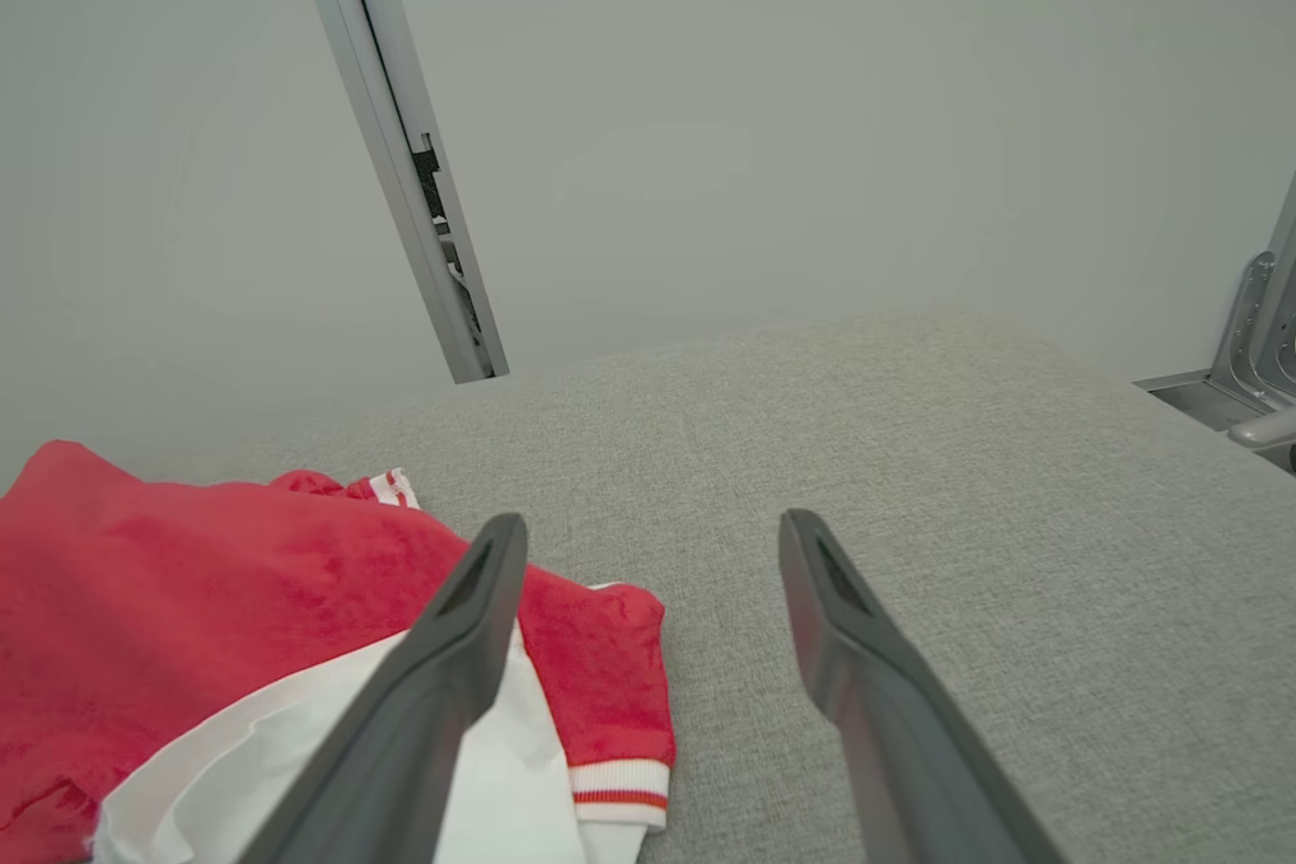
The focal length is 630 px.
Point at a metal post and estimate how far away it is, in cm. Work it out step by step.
Location: (406, 169)
Edge pixels: (379, 178), (447, 158)
Span in pixels = sqrt((447 - 379)**2 + (178 - 158)**2) = 71 px
Real span ~ 6.9 cm
Distance from the camera = focal length * real span / span in pixels = 630 * 6.9 / 71 = 61.2 cm
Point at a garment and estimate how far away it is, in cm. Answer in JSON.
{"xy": [149, 605], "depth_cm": 20.1}
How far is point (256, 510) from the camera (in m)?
0.226
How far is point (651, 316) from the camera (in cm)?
72.5
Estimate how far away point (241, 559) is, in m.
0.209
